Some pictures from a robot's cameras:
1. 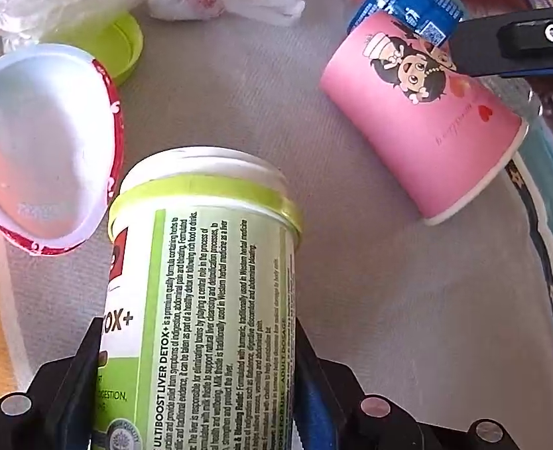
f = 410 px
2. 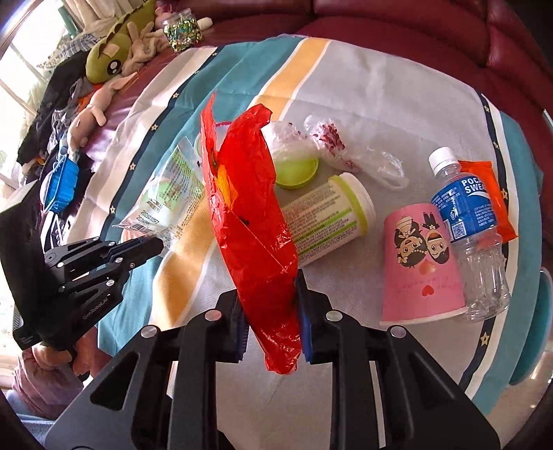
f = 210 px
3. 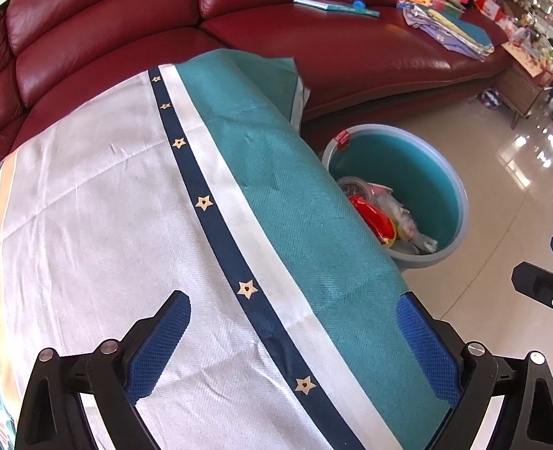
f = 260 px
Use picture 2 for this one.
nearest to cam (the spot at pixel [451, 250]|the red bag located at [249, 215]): The red bag located at [249, 215]
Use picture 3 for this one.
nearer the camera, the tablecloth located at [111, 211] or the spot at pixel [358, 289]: The spot at pixel [358, 289]
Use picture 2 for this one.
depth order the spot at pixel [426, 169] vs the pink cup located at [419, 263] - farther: The spot at pixel [426, 169]
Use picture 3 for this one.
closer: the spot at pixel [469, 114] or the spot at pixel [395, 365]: The spot at pixel [395, 365]
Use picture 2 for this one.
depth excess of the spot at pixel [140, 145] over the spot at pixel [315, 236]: 0.189 metres
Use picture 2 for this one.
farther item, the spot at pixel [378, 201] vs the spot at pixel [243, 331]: The spot at pixel [378, 201]
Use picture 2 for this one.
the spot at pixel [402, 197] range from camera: 0.186 metres
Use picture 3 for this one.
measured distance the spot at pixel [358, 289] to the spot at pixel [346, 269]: 0.020 metres
